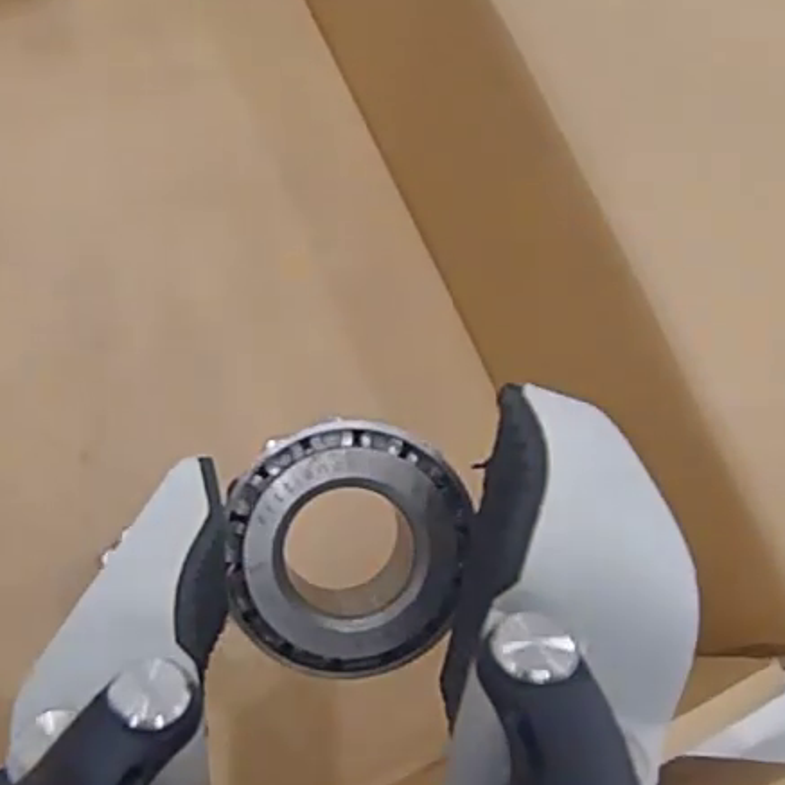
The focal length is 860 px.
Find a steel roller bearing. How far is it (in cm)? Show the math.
Pixel: (342, 654)
Endpoints: (333, 677), (358, 423)
Span in pixels = √((358 − 333)² + (677 − 423)²) = 255 px
True span ≈ 3.7 cm
Distance from the camera = focal length × true span / span in pixels = 860 × 3.7 / 255 = 12.5 cm
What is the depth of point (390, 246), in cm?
26.7
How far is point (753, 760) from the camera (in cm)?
19.3
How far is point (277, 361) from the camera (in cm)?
25.4
